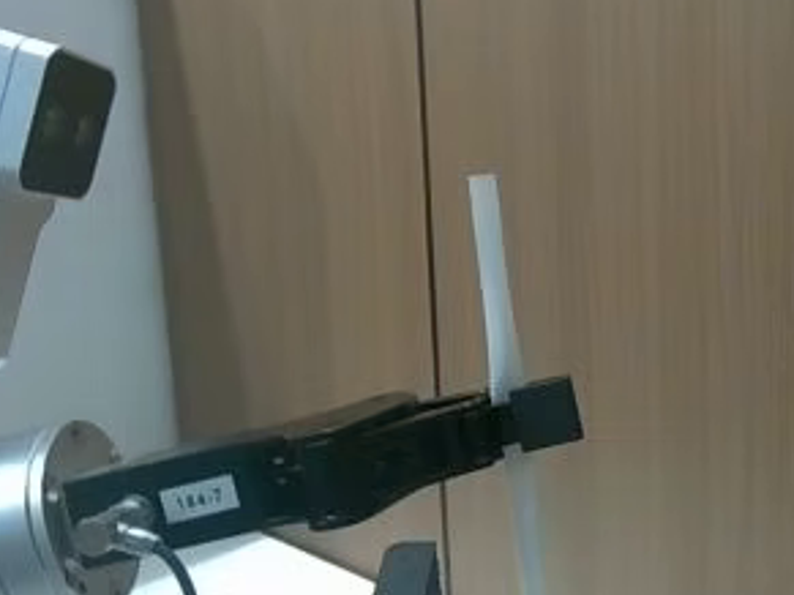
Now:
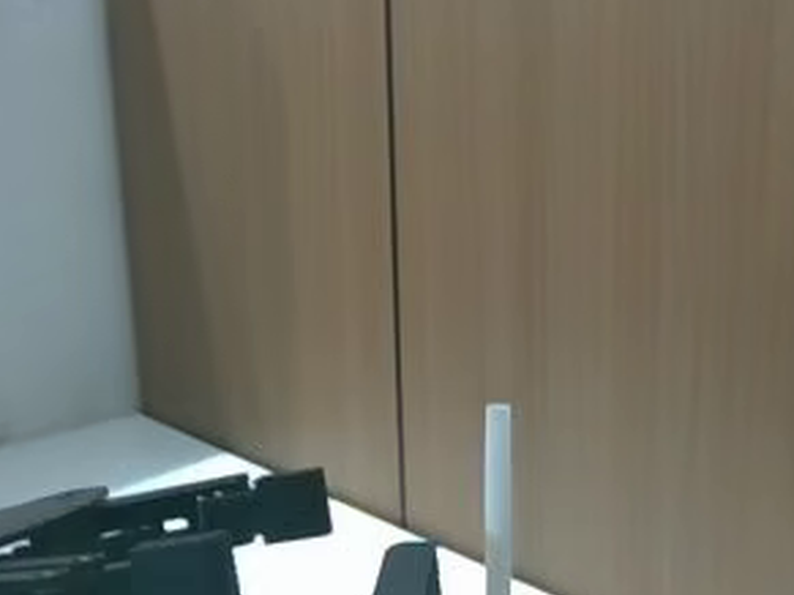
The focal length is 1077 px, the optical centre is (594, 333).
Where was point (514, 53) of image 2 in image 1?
[551, 129]
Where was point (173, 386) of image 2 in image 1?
hidden
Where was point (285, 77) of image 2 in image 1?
[320, 157]
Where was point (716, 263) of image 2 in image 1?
[765, 340]
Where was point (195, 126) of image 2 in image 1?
[231, 206]
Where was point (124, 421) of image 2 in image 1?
hidden
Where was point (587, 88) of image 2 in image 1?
[627, 163]
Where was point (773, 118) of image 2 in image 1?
out of view
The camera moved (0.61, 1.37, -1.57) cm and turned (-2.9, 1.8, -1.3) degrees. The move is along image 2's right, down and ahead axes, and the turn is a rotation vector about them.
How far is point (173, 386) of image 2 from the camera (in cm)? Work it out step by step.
Match in image 1: hidden, so can't triangulate
Estimated depth ≈ 94.0 cm
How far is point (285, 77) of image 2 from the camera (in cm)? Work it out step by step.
Match in image 1: (320, 157)
Lens distortion: small
With the camera's turn undone = (320, 157) rotated by (2.9, -1.8, 1.3) degrees = (286, 92)
Parallax in y = 92 - 77 = 15 px
Pixels from centre = 92 - 333 = -241 px
Depth = (focal length * move down - pixels from centre * move ahead) / parallax = (1077 * 1.37 - (-241) * (-1.57)) / 15 = (1475.49 - 378.37) / 15 = 1097.12 / 15 = 73.1 cm
